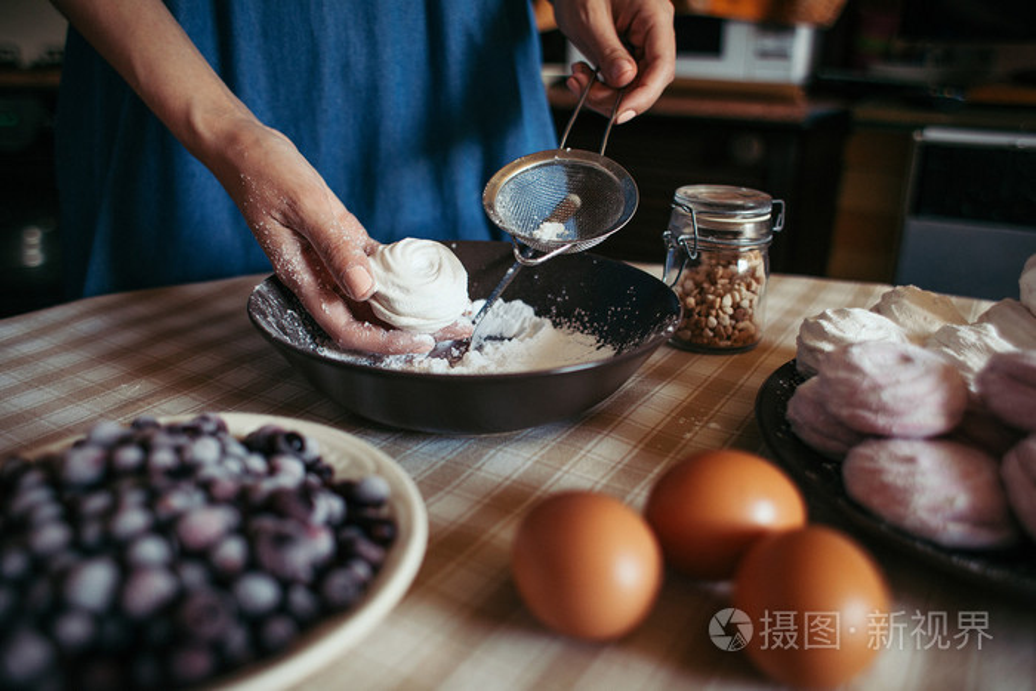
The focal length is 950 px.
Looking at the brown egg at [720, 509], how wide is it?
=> 4.6 cm
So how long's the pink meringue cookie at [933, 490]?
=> 7.2 cm
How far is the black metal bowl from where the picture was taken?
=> 44.0 cm
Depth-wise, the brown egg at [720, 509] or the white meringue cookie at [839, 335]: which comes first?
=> the brown egg
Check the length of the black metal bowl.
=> 19.3 cm
